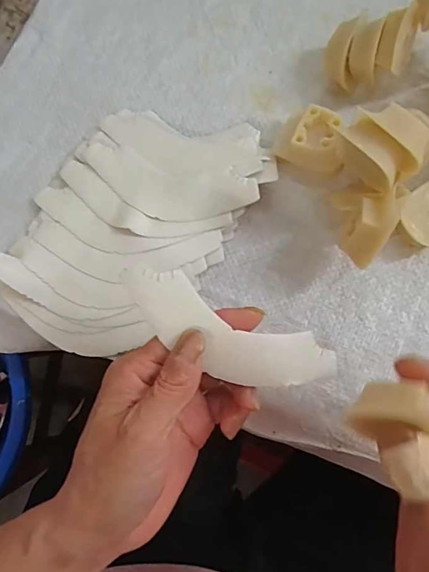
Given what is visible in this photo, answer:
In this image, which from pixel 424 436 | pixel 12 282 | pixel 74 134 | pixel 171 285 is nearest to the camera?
pixel 424 436

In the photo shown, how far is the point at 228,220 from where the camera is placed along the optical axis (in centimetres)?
28.1

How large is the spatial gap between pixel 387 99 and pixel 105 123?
205 millimetres

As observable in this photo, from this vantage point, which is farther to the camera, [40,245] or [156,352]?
[40,245]

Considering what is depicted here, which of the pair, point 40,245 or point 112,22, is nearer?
point 40,245

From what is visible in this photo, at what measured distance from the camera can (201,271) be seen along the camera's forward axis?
0.281m

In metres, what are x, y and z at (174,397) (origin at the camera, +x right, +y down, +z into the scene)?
(-0.019, 0.051, 0.197)

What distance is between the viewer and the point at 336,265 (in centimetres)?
28.9

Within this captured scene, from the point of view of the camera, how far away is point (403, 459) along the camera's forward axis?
170 millimetres

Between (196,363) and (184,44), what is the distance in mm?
248

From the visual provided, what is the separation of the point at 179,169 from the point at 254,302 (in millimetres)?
100

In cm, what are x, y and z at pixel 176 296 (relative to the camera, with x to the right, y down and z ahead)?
(-1.8, 0.5, 20.8)

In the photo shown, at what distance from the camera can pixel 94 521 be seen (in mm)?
187

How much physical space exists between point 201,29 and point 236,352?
251 mm

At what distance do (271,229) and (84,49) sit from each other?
19.8cm

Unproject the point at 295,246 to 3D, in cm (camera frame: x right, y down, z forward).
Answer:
(5.5, -2.7, 29.1)

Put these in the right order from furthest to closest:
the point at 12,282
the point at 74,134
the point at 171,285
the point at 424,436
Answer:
the point at 74,134 > the point at 12,282 > the point at 171,285 > the point at 424,436

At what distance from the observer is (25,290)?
0.893ft

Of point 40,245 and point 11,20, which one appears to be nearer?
point 40,245

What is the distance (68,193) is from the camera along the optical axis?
0.290 meters

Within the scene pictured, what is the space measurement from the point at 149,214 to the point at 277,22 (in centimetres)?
18.3

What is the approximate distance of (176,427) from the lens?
0.235 metres

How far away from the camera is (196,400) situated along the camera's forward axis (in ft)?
0.799
